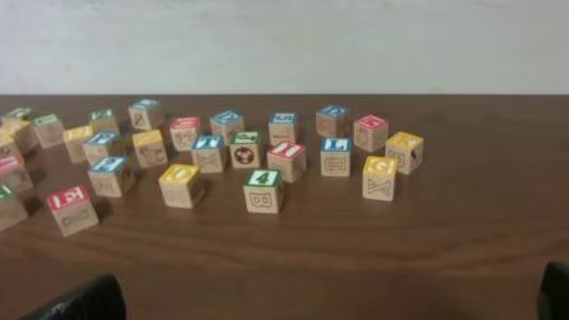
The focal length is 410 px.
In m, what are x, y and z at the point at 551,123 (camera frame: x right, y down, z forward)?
(0.341, -0.047, 0.491)

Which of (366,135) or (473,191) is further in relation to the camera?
(366,135)

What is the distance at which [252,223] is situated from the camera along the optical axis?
1.237 ft

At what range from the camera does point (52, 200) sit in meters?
0.38

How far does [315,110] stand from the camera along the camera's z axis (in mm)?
568

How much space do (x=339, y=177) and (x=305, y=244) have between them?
10.4 cm

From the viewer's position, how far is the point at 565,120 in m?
0.49

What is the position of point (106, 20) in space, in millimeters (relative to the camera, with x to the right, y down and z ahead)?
(-256, -202, 617)

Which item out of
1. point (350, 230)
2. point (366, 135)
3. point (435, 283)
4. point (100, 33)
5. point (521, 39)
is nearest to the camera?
point (435, 283)

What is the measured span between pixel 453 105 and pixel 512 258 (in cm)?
29.5

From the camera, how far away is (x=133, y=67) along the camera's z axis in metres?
0.65

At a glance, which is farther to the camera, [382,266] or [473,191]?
[473,191]

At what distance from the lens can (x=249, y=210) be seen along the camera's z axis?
1.286 feet

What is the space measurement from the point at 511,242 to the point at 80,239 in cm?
37.3

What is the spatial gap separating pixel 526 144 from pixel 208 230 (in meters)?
0.37

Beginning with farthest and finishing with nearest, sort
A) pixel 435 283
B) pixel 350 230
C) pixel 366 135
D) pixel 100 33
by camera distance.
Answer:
pixel 100 33 → pixel 366 135 → pixel 350 230 → pixel 435 283

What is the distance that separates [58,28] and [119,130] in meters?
0.21

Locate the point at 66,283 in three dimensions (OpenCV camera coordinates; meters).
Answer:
(-0.169, 0.097, 0.336)

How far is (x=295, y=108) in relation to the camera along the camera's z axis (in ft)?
1.91

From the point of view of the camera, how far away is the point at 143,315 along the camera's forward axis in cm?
30.1

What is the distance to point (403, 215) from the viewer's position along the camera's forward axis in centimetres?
36.6

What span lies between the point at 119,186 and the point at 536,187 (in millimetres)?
414
